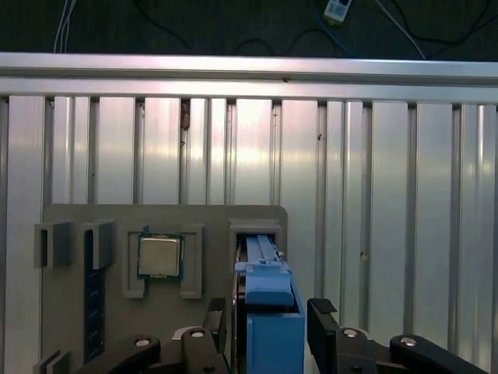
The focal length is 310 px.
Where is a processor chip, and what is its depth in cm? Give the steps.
Location: (159, 249)
Edge pixels: (139, 256), (180, 256)
Size in pixels = 180 - 139 = 41 px
Physical size: about 3.3 cm
Distance from the camera = focal length * physical size / size in pixels = 310 * 3.3 / 41 = 25.0 cm
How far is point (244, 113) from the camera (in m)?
0.269
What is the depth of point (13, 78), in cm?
27.0
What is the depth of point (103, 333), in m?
0.257
